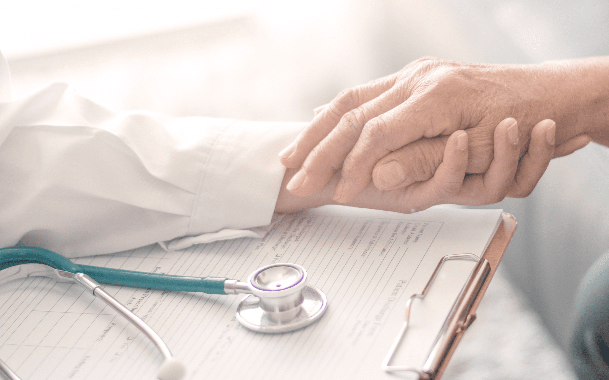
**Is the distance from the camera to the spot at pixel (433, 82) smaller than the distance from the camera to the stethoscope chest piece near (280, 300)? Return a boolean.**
False

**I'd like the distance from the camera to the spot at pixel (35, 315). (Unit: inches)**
Estimated at 15.2 inches.

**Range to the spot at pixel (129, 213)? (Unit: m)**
Looks like 0.459 meters.

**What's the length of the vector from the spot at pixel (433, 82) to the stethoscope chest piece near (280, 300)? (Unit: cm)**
My estimate is 19.3 centimeters.

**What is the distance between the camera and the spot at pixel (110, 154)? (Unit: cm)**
Maybe 45.7 centimeters.

